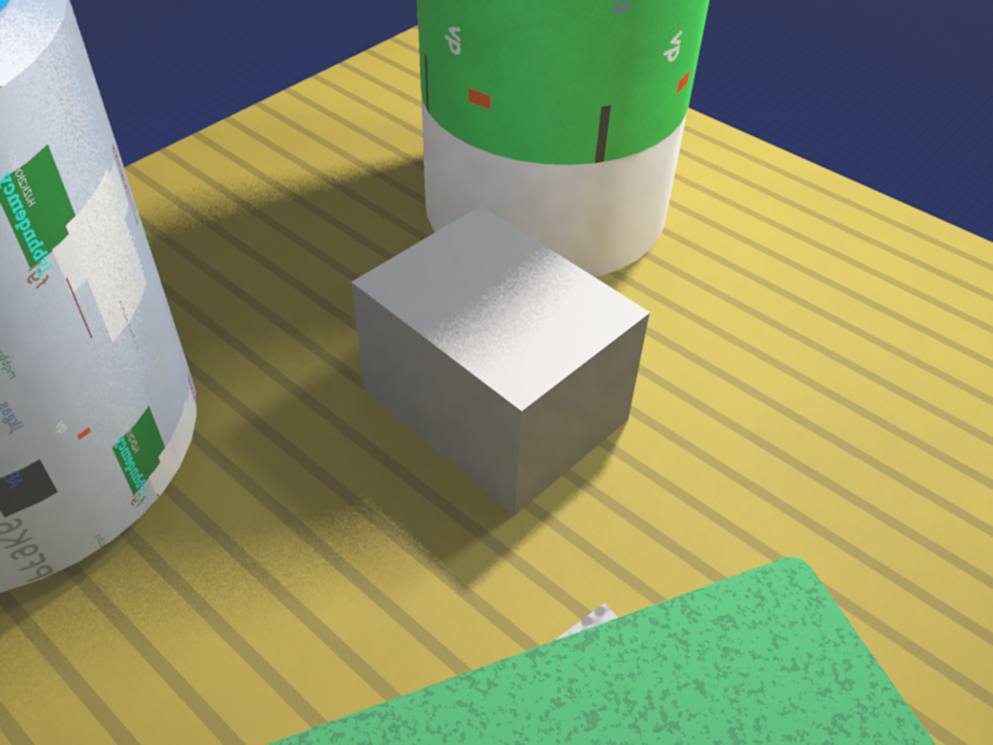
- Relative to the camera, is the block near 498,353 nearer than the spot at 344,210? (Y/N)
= Y
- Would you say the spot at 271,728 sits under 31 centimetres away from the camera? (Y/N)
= Y
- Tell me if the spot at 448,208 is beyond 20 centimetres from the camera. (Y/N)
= Y
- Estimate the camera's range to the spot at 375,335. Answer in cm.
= 21.4
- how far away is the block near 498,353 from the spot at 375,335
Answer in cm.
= 3.5
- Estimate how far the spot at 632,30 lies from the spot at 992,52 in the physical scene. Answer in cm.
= 198.1
